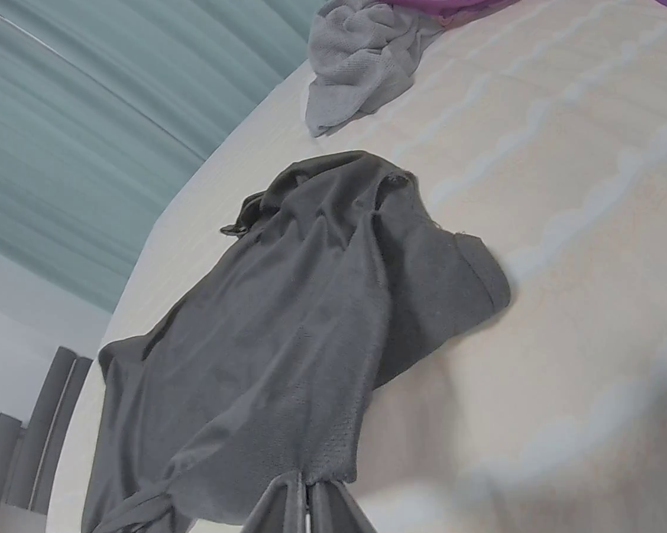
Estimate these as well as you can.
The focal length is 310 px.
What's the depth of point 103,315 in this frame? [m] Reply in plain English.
In this image, the depth of point 103,315 is roughly 2.12 m.
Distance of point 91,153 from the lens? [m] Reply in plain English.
In camera coordinates, point 91,153 has a depth of 1.40 m.
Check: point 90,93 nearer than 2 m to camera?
yes
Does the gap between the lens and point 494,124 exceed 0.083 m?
yes
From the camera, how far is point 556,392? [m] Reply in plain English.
The depth of point 556,392 is 0.10 m.
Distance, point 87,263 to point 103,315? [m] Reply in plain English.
The vector from point 87,263 to point 103,315 has a length of 0.53 m.
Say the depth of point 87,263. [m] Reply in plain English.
Point 87,263 has a depth from the camera of 1.84 m.
